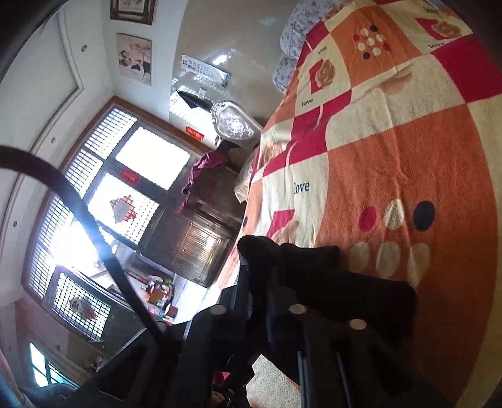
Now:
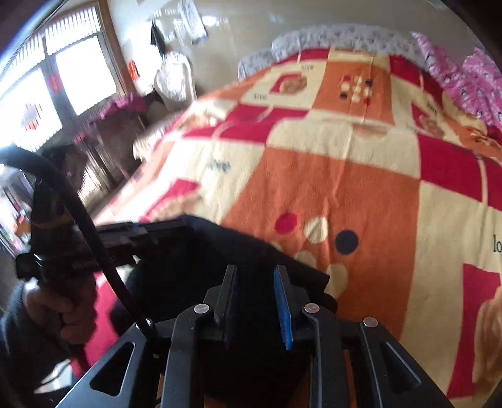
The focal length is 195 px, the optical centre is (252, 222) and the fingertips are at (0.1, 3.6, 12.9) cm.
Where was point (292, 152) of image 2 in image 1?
[350, 145]
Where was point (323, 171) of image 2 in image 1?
[381, 150]
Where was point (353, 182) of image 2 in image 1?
[410, 147]
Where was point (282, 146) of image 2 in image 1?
[339, 143]
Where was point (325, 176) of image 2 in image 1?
[385, 155]
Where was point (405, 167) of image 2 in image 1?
[446, 98]
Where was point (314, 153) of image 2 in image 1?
[366, 135]
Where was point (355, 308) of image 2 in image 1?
[441, 289]
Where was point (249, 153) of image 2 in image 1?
[318, 165]
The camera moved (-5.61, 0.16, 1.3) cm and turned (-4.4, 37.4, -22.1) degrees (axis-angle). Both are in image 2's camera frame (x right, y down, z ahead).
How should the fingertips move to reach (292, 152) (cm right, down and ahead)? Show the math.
In image 1: (350, 145)
Lens distortion: too large to triangulate
Estimated depth ≈ 28.1 cm
Right of the camera ≈ 6.3 cm
Down from the camera ≈ -10.8 cm
Offset = (right, down, depth) - fingertips = (6.3, -10.8, 28.1) - (0.1, 3.6, 12.9) = (6.2, -14.4, 15.2) cm
Would the fingertips close on that exact spot? no
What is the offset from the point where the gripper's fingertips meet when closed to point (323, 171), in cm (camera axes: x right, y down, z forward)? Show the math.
In image 1: (381, 150)
Lens distortion: too large to triangulate
Estimated depth ≈ 25.1 cm
Right of the camera ≈ 9.8 cm
Down from the camera ≈ -7.1 cm
Offset = (right, down, depth) - fingertips = (9.8, -7.1, 25.1) - (0.1, 3.6, 12.9) = (9.7, -10.7, 12.2) cm
Would the fingertips close on that exact spot? no
